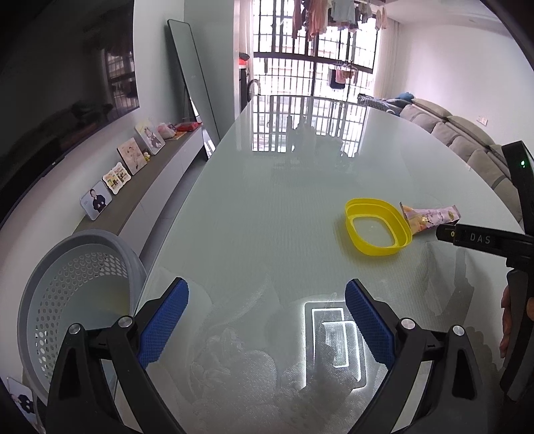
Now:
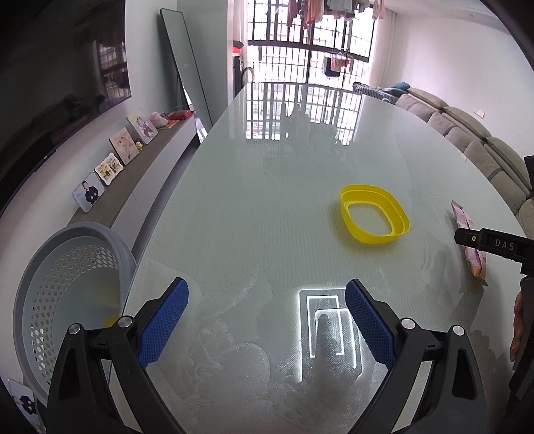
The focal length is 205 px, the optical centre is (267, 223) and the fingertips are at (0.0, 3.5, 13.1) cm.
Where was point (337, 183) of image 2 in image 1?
[343, 196]
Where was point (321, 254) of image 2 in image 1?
[326, 266]
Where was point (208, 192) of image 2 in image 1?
[217, 204]
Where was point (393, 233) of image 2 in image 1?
[396, 245]
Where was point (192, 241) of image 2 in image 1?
[201, 250]
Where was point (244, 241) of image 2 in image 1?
[252, 252]
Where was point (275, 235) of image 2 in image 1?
[282, 246]
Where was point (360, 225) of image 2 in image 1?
[364, 237]
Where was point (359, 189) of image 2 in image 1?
[364, 202]
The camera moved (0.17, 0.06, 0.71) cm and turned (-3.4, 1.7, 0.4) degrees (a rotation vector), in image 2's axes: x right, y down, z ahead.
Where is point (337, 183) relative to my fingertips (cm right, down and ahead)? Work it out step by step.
Same point in image 1: (343, 196)
Lens distortion: small
Without the rotation = (343, 196) rotated by (3.4, -1.7, -0.4) degrees = (337, 183)
Shift in x = 337 − 337 = 0 px, too small to triangulate
Depth ≈ 23.9 cm
Right of the camera ≈ 8.7 cm
Down from the camera ≈ -5.0 cm
From the fingertips = (right, down, depth) − fingertips = (8.7, -5.0, 23.9) − (0.0, 3.5, 13.1) = (8.7, -8.5, 10.8) cm
Would the fingertips close on that exact spot? no
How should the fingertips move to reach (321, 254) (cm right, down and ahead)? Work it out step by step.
Same point in image 1: (326, 266)
Lens distortion: small
Without the rotation = (326, 266) rotated by (3.4, -1.7, -0.4) degrees = (319, 253)
Shift in x = 319 − 321 = -2 px, too small to triangulate
Depth ≈ 16.8 cm
Right of the camera ≈ 4.6 cm
Down from the camera ≈ 2.6 cm
From the fingertips = (right, down, depth) − fingertips = (4.6, 2.6, 16.8) − (0.0, 3.5, 13.1) = (4.6, -0.9, 3.7) cm
Would the fingertips close on that exact spot? no
